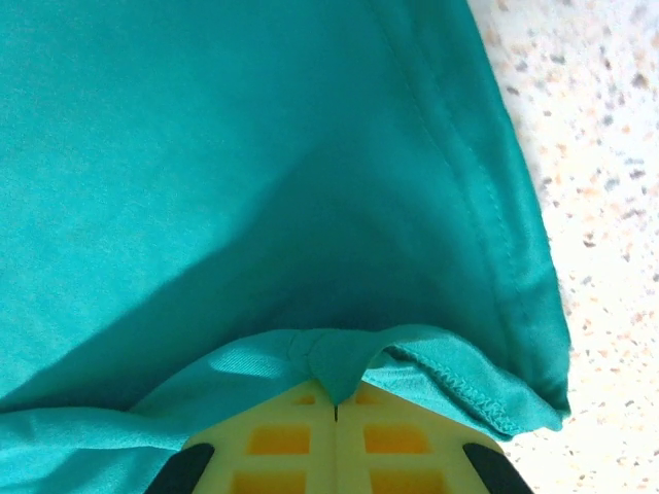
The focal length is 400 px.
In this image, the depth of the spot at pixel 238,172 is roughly 4.5 inches.
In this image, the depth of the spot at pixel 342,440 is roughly 2.5 inches.
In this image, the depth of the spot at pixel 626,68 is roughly 3.9 inches.
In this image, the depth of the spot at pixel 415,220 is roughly 4.6 inches.
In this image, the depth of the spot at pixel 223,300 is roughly 5.2 inches.
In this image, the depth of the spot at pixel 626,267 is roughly 4.8 inches.
